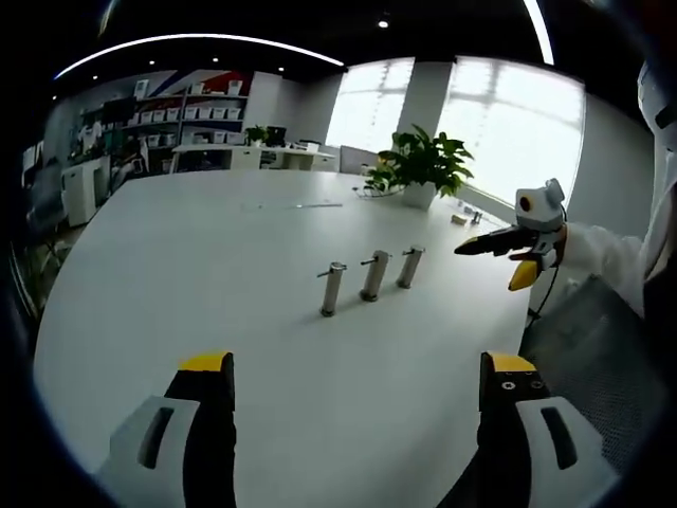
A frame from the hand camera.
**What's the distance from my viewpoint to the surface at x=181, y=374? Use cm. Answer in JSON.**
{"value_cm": 6.6}

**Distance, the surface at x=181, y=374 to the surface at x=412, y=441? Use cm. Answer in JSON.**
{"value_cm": 16.8}

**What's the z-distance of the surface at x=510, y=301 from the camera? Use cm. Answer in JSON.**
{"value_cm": 37.3}

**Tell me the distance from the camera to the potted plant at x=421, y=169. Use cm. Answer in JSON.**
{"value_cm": 81.5}

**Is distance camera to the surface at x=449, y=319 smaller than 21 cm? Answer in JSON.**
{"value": false}

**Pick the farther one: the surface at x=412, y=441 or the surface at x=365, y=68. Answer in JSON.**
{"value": "surface at x=365, y=68"}

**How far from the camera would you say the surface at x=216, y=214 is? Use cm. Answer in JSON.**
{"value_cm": 41.9}

